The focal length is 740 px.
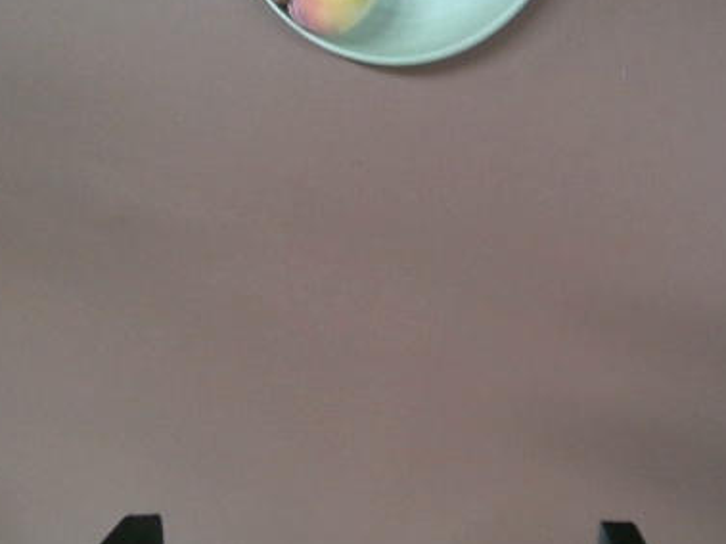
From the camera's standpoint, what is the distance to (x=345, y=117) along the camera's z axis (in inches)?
20.87

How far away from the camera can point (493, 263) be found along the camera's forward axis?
1.740 ft

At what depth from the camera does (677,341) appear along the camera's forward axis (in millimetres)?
512

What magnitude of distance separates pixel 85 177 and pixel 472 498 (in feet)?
1.275

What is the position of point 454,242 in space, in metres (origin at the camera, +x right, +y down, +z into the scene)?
(0.067, -0.022, 0.533)

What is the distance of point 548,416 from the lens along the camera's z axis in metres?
0.548

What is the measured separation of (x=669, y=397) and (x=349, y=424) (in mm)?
244

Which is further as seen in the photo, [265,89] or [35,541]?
[35,541]

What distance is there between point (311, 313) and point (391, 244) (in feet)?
0.275

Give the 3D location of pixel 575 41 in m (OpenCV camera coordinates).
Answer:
(0.142, -0.155, 0.483)

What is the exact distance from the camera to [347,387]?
0.580 m

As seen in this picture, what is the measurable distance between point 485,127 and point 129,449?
395mm

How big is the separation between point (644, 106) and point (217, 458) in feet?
1.407

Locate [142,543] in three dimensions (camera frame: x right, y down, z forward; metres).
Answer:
(-0.041, 0.051, 0.144)

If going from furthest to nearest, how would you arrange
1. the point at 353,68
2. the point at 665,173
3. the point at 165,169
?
the point at 165,169
the point at 353,68
the point at 665,173

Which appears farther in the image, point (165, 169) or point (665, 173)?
point (165, 169)

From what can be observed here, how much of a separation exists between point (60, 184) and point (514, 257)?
1.152ft

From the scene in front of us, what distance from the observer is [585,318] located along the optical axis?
1.719 feet

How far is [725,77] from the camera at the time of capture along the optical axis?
1.527ft

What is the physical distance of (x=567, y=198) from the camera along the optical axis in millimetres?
507

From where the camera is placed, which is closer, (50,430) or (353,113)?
(353,113)

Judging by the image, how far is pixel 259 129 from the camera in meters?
0.546

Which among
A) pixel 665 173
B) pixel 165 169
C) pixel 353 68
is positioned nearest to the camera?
pixel 665 173
